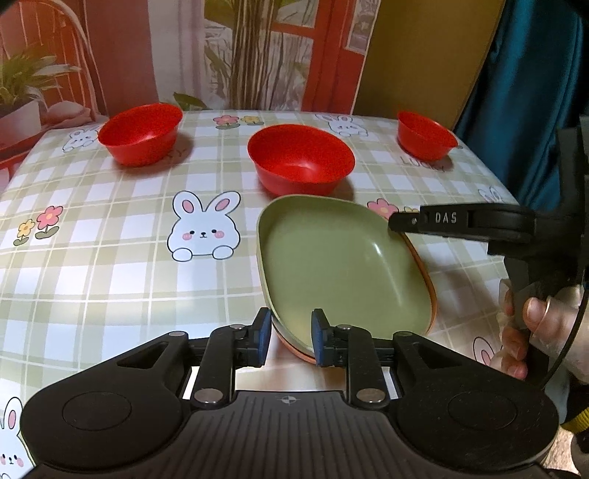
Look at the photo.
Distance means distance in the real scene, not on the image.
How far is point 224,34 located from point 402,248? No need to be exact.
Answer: About 40 cm apart.
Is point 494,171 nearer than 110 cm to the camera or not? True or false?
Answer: true
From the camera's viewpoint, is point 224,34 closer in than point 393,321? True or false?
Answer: false
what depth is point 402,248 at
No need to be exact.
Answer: Approximately 22 cm.
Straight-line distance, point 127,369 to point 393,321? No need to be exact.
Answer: Approximately 19 cm.
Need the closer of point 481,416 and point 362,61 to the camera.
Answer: Point 481,416, it seems.
